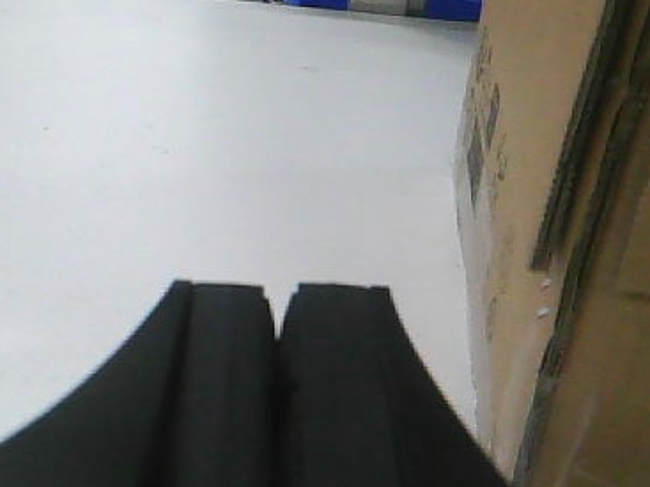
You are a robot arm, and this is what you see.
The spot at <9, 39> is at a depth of 23.0 inches.
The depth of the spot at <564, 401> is 8.6 inches.
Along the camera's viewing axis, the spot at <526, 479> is 9.8 inches out.
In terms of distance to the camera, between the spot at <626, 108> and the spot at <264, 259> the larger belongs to the spot at <264, 259>.
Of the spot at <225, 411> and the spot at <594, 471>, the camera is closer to the spot at <225, 411>.
